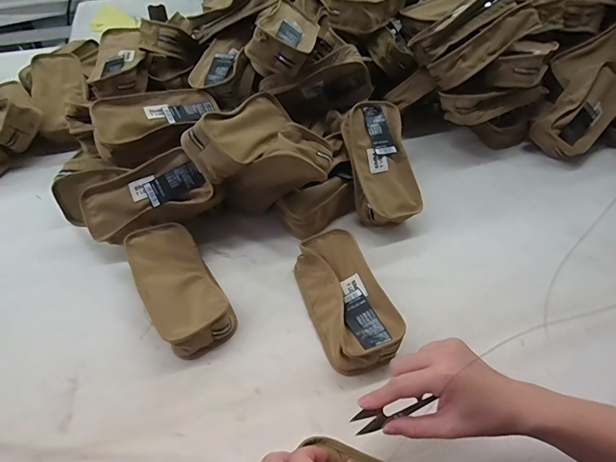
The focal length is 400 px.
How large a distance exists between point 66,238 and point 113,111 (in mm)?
205

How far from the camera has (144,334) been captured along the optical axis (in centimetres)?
50.3

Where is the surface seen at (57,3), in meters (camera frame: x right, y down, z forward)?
(-1.091, -0.993, 1.728)

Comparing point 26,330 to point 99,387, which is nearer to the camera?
point 99,387

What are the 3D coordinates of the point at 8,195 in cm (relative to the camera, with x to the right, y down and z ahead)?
(-50.5, -6.0, 67.0)

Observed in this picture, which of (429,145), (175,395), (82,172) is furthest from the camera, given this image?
(429,145)

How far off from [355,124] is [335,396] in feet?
1.269

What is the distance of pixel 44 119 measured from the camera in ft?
2.358

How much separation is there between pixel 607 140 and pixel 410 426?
29.41 inches

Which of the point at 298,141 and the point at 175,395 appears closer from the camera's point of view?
the point at 175,395

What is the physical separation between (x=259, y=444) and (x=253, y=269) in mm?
230

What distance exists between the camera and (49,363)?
47.4 centimetres

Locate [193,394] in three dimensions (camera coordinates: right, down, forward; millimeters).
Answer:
(-128, 184, 447)

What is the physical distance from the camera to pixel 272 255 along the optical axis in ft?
1.917

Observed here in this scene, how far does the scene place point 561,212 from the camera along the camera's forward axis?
0.637 metres

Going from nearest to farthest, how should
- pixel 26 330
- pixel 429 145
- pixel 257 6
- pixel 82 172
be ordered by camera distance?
pixel 26 330
pixel 82 172
pixel 257 6
pixel 429 145

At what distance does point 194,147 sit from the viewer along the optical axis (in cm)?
52.1

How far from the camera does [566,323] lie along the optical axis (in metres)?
0.506

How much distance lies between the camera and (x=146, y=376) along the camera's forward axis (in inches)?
18.31

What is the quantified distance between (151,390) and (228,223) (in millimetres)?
264

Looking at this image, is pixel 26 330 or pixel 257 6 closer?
pixel 26 330

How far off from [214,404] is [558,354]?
413mm

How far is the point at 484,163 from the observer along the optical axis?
2.433 ft
